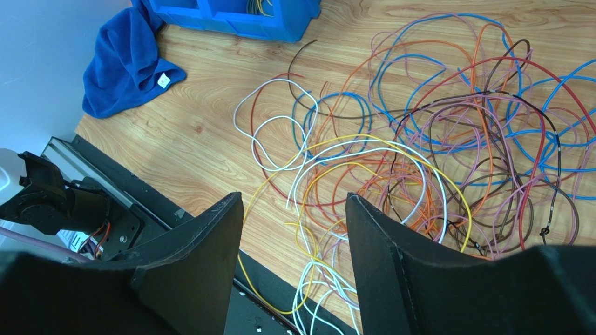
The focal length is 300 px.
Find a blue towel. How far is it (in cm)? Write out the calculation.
Position in the image: (129, 76)
Edge pixels: (105, 23), (140, 105)
Apparent size = √((140 - 105)² + (105 - 23)²) = 89 px
True size ≈ 16.8 cm
Distance from the camera = focal length · true size / apparent size = 300 · 16.8 / 89 = 56.6 cm
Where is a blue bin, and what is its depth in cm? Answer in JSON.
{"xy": [218, 15], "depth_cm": 45.3}
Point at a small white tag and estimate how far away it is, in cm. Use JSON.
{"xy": [164, 80], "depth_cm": 53.1}
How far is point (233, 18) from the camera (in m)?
0.434
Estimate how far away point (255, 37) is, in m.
0.459
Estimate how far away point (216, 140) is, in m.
0.450
